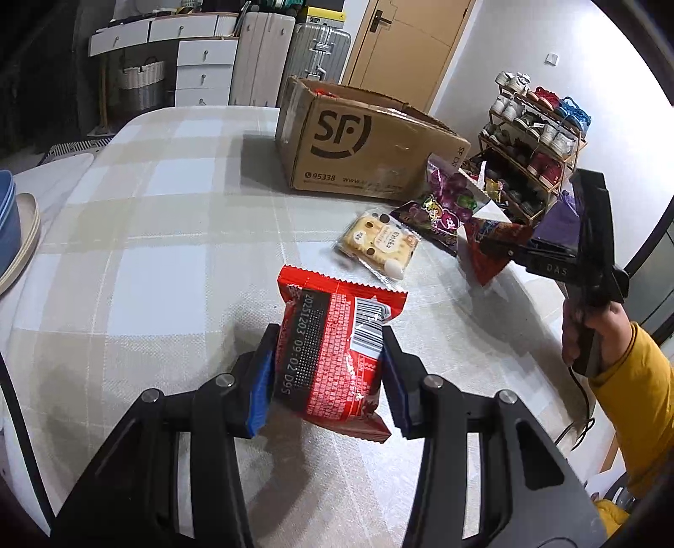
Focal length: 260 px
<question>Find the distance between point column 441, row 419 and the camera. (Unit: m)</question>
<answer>Approximately 0.057 meters.</answer>
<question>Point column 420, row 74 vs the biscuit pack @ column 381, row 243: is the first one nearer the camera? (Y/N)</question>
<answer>N</answer>
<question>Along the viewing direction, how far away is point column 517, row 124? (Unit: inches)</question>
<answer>Approximately 53.3 inches.</answer>
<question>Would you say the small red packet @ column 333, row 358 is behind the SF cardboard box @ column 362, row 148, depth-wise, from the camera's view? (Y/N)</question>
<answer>N</answer>
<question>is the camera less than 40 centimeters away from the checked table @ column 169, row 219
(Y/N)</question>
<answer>Y</answer>
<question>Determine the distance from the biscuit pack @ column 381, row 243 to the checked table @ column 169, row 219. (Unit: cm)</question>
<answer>About 22.9 centimeters apart.</answer>
